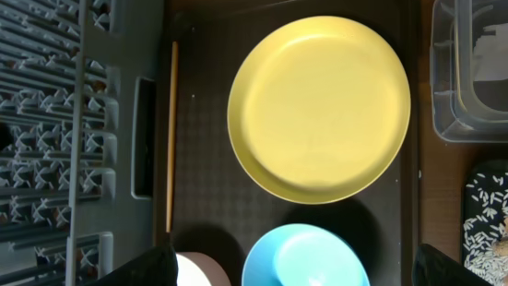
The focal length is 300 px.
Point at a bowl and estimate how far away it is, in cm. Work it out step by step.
Position in the image: (305, 285)
Opposite edges: (242, 275), (366, 275)
Size in the image = 366 - 242 = 124 px
Actual size: about 11.6 cm
Distance from the camera = focal length * actual size / size in the image = 300 * 11.6 / 124 = 28.1 cm
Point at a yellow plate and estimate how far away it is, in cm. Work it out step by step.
Position in the image: (319, 101)
Opposite edges: (318, 17), (318, 203)
Size in the image = 203 - 17 = 186 px
Actual size: about 18.4 cm
Distance from the camera = focal length * actual size / size in the image = 300 * 18.4 / 186 = 29.7 cm
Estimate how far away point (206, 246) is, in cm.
34.9
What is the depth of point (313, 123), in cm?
30.8
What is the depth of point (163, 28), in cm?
38.7
